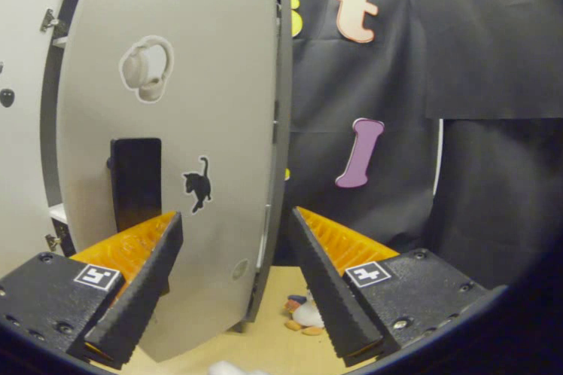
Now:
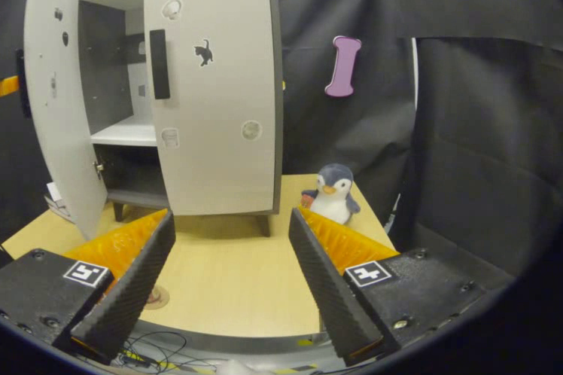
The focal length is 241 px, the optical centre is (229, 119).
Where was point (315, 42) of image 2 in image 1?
[331, 124]
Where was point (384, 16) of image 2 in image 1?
[412, 90]
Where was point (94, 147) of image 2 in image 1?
[52, 220]
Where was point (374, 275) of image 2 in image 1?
on the gripper
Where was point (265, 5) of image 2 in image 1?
[269, 93]
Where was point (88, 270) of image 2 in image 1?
on the gripper
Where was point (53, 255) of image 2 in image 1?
on the gripper
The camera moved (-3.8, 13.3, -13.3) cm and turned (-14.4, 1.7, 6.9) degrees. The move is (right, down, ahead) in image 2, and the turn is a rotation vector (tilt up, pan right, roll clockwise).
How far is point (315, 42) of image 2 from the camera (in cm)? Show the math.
In image 1: (331, 124)
Lens distortion: too large to triangulate
Depth ≈ 90.7 cm
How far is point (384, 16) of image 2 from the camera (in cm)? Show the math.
In image 1: (412, 90)
Lens distortion: too large to triangulate
Depth ≈ 80.4 cm
